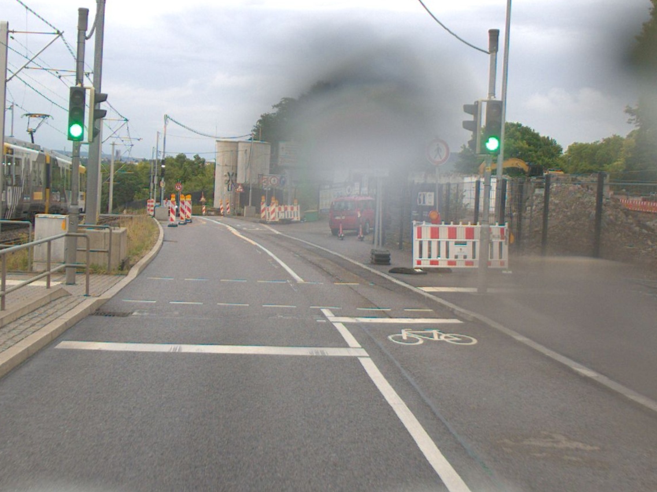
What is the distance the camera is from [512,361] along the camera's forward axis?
9.23 metres

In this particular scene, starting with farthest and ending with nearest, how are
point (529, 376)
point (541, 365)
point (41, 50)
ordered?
point (41, 50) → point (541, 365) → point (529, 376)

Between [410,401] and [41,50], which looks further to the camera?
[41,50]

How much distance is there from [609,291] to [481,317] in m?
5.24

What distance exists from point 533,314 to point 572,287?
201 inches

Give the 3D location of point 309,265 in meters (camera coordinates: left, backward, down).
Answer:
(0.47, -22.36, 0.45)

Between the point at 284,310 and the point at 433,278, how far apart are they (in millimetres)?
6227

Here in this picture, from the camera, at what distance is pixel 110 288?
595 inches

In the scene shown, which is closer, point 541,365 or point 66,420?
point 66,420

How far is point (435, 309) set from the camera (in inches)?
548

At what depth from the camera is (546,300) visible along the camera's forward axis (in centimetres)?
1488

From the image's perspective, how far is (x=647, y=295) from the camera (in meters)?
16.0

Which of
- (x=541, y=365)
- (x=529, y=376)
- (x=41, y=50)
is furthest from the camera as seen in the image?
(x=41, y=50)

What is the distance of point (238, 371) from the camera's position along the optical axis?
27.5 feet

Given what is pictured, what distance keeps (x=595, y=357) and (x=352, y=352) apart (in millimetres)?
2363

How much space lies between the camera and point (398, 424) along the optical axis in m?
6.73

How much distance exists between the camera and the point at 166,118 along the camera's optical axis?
61.6 metres

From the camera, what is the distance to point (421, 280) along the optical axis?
18.2 m

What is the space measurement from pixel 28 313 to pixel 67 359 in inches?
90.1

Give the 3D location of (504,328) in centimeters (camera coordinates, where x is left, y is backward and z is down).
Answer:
(-207, -1128, 93)

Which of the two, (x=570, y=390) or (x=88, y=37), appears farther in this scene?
(x=88, y=37)

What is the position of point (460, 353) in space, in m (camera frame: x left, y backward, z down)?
(-1.33, -9.63, 1.04)

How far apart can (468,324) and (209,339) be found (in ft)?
11.6
